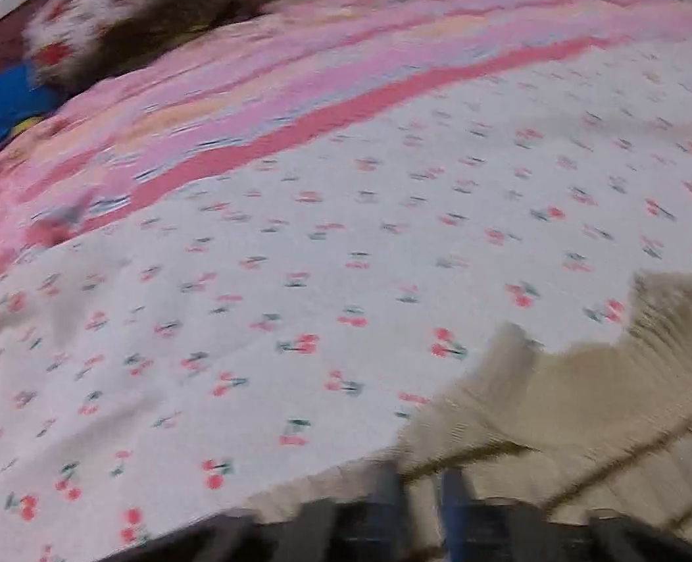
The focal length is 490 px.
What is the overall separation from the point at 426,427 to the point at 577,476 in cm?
5.3

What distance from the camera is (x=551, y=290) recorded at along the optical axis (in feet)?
0.74

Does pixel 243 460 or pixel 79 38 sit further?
pixel 79 38

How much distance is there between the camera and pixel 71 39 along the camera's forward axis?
109.6 cm

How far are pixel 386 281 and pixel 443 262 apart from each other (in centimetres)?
3.2

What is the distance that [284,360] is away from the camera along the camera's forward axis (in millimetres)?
223

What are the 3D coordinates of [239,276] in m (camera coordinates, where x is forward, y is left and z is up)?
(0.276, 0.060, 0.003)

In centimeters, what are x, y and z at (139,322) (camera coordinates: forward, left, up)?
(26.6, 12.0, -2.0)

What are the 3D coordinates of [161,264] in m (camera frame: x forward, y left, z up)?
(0.302, 0.119, 0.013)

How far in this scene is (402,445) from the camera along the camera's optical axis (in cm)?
15.5

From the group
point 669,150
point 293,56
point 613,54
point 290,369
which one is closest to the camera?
point 290,369

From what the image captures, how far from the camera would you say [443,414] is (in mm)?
160

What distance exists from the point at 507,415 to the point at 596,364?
45 millimetres

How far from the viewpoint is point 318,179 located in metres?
0.34

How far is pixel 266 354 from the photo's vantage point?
22.8cm

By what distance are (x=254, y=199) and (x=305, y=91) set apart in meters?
0.20

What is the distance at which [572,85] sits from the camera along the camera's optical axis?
38.7 cm

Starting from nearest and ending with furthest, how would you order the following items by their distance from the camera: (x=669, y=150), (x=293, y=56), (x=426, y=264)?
(x=426, y=264), (x=669, y=150), (x=293, y=56)

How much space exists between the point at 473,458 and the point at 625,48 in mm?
531

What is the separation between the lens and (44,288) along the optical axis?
0.29m

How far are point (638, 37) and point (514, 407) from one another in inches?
22.50

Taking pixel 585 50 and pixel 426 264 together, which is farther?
pixel 585 50

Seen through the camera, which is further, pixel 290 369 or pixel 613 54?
pixel 613 54
